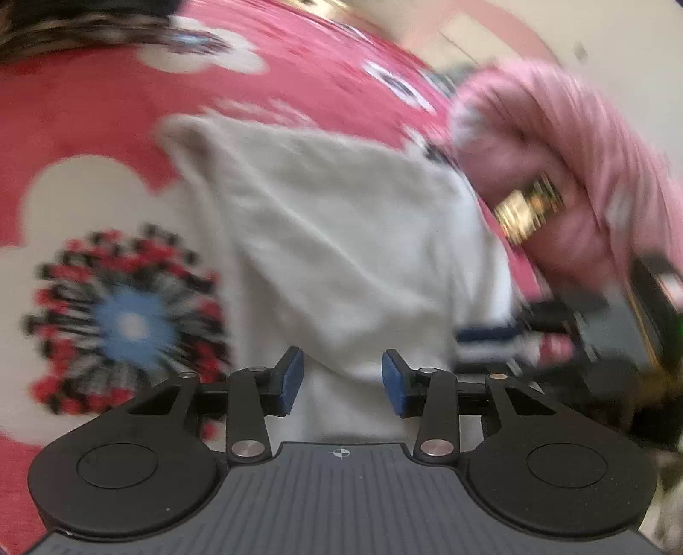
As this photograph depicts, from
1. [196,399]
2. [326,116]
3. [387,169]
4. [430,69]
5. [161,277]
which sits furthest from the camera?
[430,69]

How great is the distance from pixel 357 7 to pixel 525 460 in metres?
2.02

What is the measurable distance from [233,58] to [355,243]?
32.0 centimetres

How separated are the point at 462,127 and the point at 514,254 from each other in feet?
0.80

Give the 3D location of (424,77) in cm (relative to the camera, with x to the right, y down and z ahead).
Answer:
(31.9, -79.3, 104.5)

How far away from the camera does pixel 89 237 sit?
13.4 centimetres

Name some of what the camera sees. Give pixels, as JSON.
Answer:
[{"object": "red flowered bedspread", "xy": [86, 128]}, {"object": "white garment", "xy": [333, 239]}]

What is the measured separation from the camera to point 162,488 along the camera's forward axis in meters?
0.04

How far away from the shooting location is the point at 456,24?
1052 millimetres

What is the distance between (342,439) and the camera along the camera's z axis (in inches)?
6.28

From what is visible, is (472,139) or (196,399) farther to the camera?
(472,139)

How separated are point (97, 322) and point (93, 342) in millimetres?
10

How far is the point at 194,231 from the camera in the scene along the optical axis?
0.588 ft

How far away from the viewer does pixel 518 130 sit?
477 mm

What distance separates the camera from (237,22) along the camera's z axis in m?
0.43

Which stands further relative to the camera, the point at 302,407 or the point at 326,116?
the point at 326,116

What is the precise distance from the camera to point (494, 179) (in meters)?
0.51

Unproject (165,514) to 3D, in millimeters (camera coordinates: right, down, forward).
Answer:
(-31, 41, 38)
